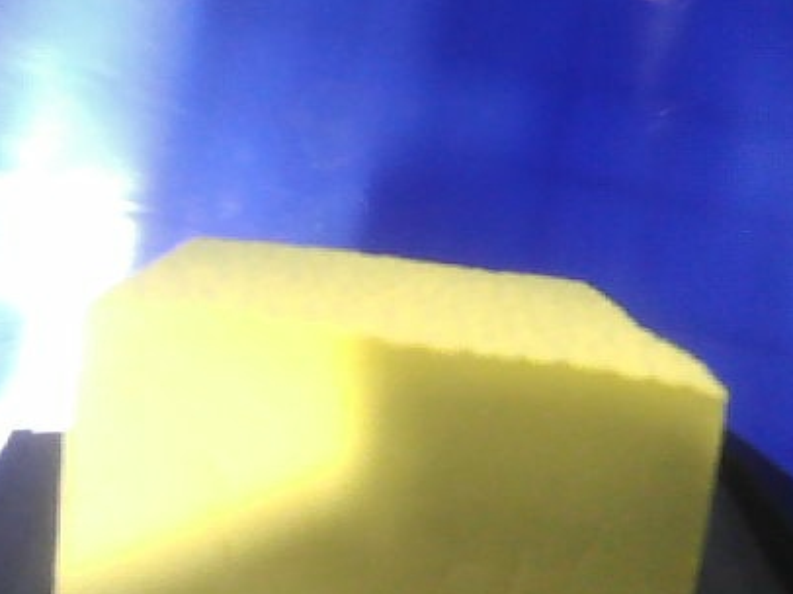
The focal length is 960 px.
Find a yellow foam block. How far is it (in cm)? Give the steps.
Position in the image: (383, 495)
Edges: (62, 479), (704, 518)
Size in the image = sqrt((704 - 62)^2 + (518 - 479)^2) = 643 px
Actual size ≈ 5.4 cm
Distance from the camera = focal length * actual size / size in the image = 960 * 5.4 / 643 = 8.1 cm
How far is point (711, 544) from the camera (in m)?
0.087
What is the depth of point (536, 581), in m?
0.080
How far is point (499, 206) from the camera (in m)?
0.245
